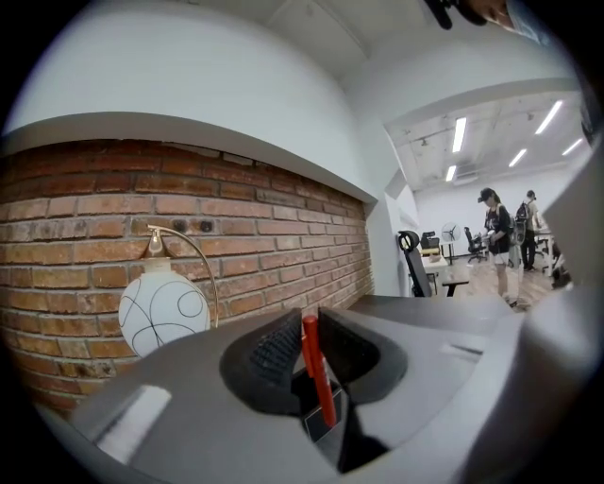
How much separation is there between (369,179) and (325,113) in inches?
21.19

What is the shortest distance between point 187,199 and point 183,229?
8.3 cm

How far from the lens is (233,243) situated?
1.302 ft

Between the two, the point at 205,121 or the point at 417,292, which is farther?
the point at 417,292

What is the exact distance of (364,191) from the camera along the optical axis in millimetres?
813

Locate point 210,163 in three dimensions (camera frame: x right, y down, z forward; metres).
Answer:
(-0.292, -0.240, 0.367)

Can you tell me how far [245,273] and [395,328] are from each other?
1.367 feet

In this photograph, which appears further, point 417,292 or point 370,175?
point 370,175

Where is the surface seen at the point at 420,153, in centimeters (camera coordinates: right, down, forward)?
(286.1, -212.0, 259.4)

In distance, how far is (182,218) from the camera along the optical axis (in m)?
0.31

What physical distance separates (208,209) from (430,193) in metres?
6.69

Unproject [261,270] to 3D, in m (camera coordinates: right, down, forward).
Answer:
(-0.138, 0.102, 0.446)

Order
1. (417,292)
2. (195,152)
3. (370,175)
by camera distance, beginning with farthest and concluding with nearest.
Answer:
(370,175), (417,292), (195,152)

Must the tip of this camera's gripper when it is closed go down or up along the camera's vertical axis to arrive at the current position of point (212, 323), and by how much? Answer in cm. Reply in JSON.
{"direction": "down", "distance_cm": 17.7}

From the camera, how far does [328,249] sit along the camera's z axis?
0.70 metres

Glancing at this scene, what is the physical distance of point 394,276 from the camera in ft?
3.03

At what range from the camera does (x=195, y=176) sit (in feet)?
1.10

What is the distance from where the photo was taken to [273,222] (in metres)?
0.50

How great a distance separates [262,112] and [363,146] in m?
1.01

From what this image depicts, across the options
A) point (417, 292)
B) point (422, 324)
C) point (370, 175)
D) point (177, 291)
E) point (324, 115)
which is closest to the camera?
point (177, 291)

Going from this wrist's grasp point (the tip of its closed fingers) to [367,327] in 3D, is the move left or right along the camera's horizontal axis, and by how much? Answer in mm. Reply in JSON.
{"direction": "right", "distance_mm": 29}

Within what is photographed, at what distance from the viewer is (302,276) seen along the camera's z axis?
0.56 metres

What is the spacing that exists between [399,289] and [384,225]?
1.612 feet

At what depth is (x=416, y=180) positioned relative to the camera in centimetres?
395.4

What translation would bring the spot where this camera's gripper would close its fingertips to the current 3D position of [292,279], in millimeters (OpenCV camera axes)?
(-54, 96, 413)

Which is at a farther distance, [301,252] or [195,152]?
[301,252]

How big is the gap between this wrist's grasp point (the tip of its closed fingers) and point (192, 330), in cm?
15.3
